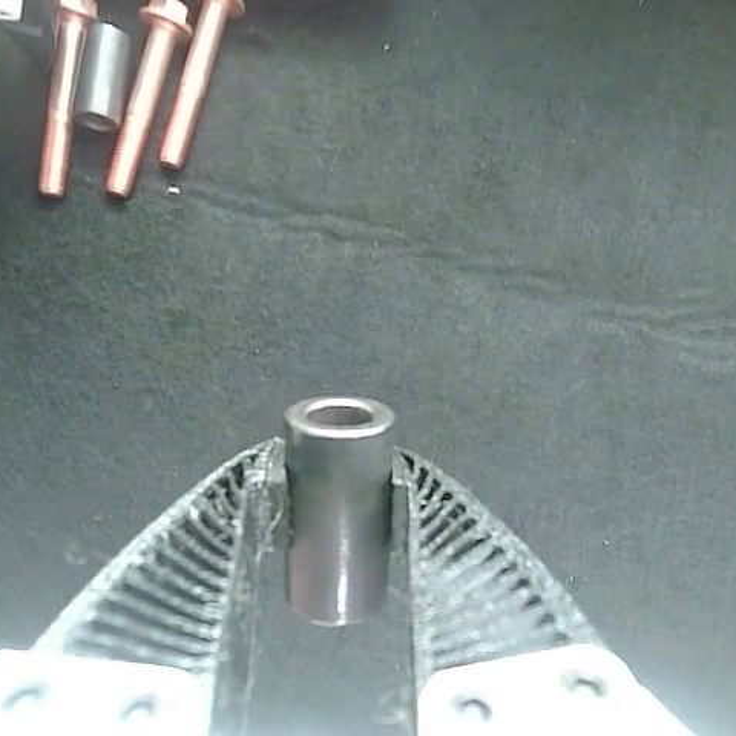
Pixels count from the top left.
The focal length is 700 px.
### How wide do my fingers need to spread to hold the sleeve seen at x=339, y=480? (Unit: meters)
0.018

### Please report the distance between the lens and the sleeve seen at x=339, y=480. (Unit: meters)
0.120

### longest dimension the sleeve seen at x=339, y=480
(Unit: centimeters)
4.1

